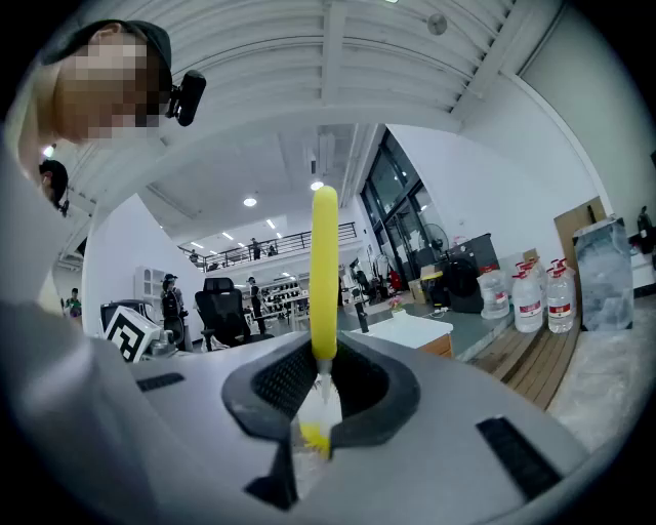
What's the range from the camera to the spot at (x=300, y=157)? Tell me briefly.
446 cm from the camera.
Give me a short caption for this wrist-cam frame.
Gripper view inside a large workshop
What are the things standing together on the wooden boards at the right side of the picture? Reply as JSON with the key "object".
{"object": "large clear plastic bottles with red caps"}
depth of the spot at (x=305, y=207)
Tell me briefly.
I'd estimate 680 cm.
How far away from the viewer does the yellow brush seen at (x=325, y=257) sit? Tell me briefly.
I'd say 8 cm.
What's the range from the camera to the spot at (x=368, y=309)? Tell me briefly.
Somewhere near 409 cm.
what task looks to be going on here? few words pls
Holding a yellow-handled tool with the gripper
